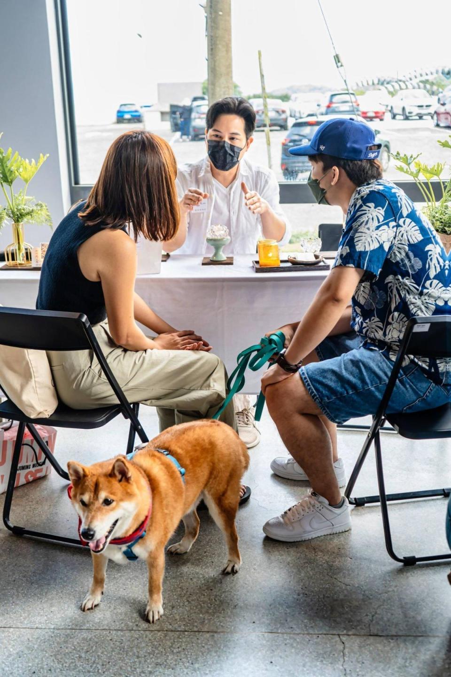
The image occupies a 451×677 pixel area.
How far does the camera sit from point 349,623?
5.70 ft

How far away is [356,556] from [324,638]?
1.33 feet

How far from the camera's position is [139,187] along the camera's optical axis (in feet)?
6.70

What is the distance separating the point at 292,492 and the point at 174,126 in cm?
342

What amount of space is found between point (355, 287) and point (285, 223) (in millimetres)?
1283

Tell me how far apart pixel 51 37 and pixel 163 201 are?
299 cm

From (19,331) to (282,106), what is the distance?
3559 mm

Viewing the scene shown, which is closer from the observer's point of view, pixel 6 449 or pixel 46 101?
pixel 6 449

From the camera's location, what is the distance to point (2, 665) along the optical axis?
1.59m

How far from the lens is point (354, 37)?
4.59 metres

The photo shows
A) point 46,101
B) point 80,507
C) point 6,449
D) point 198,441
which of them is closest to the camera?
point 80,507

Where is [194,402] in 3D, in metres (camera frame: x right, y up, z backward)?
(-0.11, -0.22, -2.16)

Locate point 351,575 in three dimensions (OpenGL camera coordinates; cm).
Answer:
(39, -74, -195)

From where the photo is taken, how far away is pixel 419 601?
1817mm

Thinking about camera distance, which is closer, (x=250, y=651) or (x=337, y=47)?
(x=250, y=651)

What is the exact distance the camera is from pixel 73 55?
471 cm

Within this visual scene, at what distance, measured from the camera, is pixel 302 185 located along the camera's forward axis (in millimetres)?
4609

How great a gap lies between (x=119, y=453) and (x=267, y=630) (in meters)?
1.27

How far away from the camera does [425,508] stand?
7.59 feet

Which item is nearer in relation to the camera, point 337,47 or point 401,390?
point 401,390

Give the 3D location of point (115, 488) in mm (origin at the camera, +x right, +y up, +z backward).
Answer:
(-273, -372, -1553)

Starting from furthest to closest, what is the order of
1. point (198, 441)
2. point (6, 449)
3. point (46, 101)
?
1. point (46, 101)
2. point (6, 449)
3. point (198, 441)

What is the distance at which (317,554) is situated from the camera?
206cm
